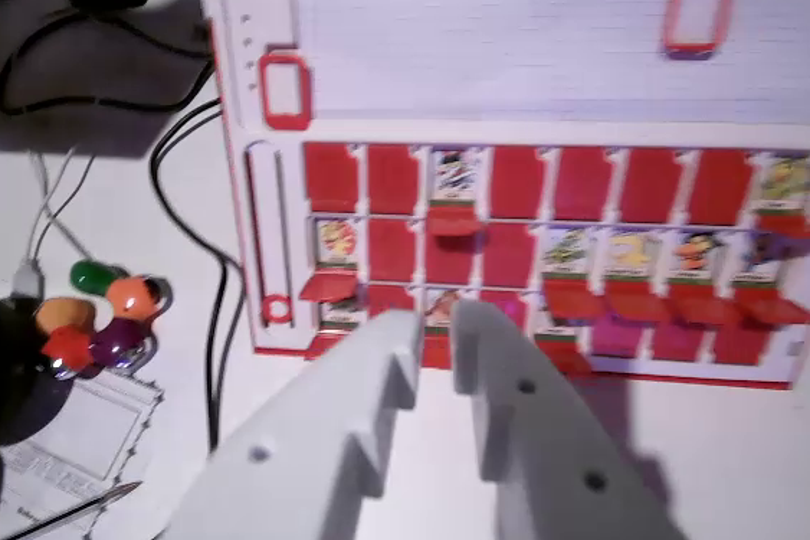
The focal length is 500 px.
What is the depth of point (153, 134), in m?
0.394
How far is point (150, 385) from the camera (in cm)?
31.5
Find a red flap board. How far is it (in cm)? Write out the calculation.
Pixel: (330, 164)
Edge pixels: (330, 143), (330, 210)
Apparent span = 210 - 143 = 67 px
True span: about 3.5 cm
Depth = focal length * true span / apparent span = 500 * 3.5 / 67 = 26.1 cm
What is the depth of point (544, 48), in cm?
22.5
